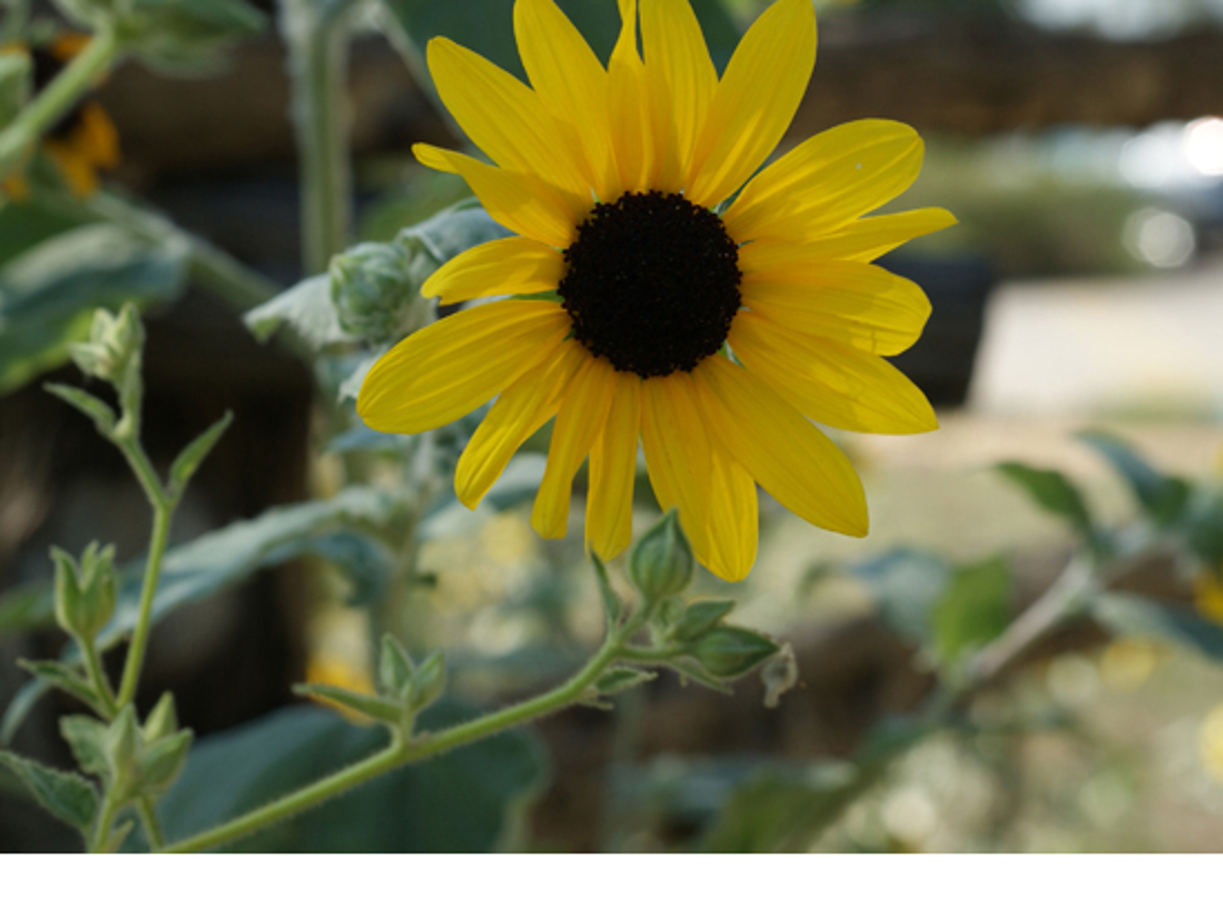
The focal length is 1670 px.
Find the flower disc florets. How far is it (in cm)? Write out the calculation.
Position in the image: (652, 283)
Edge pixels: (643, 194), (659, 374)
Apparent span = √((659 − 643)² + (374 − 194)²) = 181 px
Real span ≈ 2.6 cm
Distance from the camera = focal length × real span / apparent span = 1670 × 2.6 / 181 = 24.0 cm
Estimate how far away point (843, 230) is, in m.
0.235
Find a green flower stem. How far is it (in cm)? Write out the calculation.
Position in the image: (412, 752)
Edge pixels: (163, 850), (630, 632)
Apparent span = √((630 − 163)² + (850 − 632)²) = 515 px
Real span ≈ 7.3 cm
Distance from the camera = focal length × real span / apparent span = 1670 × 7.3 / 515 = 23.7 cm
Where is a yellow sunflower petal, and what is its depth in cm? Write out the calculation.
Position in the image: (846, 241)
Edge pixels: (739, 263), (955, 218)
Apparent span = √((955 − 739)² + (263 − 218)²) = 221 px
Real span ≈ 3.1 cm
Distance from the camera = focal length × real span / apparent span = 1670 × 3.1 / 221 = 23.4 cm
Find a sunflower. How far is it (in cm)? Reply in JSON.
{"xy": [665, 279], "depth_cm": 23.4}
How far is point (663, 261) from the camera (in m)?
0.236
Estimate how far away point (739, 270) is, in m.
0.241
